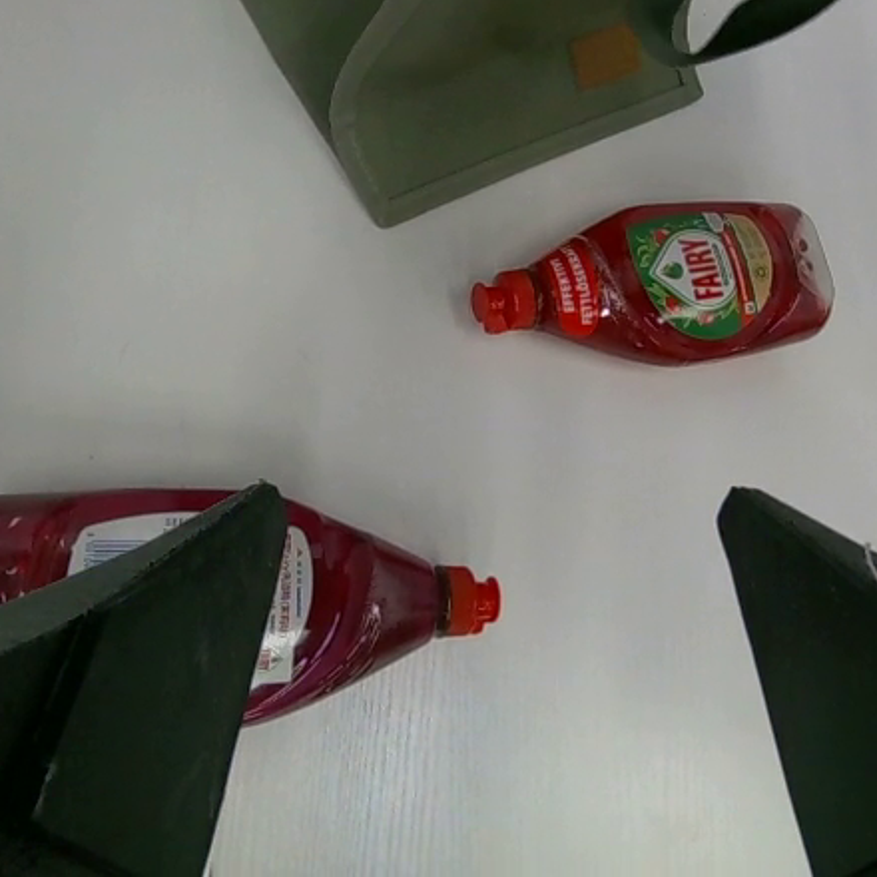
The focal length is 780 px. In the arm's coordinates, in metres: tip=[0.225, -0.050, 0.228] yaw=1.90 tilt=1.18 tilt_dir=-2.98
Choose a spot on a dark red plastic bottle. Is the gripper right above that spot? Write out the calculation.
Dark red plastic bottle: at (684, 280)
Going straight down, the gripper lands at: (346, 570)
Offset right in the image: about 0.165 m
Offset up in the image: about 0.155 m
Image right, in the arm's axes = (cos(yaw), sin(yaw)) = (cos(1.90), sin(1.90)) = (-0.323, 0.946)
Image up, in the arm's axes = (-sin(yaw), cos(yaw)) = (-0.946, -0.323)
Move = offset right * image right + offset up * image up = 0.165 * (-0.323, 0.946) + 0.155 * (-0.946, -0.323) = (-0.200, 0.106) m
Target = tip + move = (0.225, -0.050) + (-0.200, 0.106) = (0.025, 0.056) m
Length of the move = sqrt((-0.200)^2 + 0.106^2) = 0.226 m
Lined up (within 0.02 m)? 0.226 >= 0.02, so no
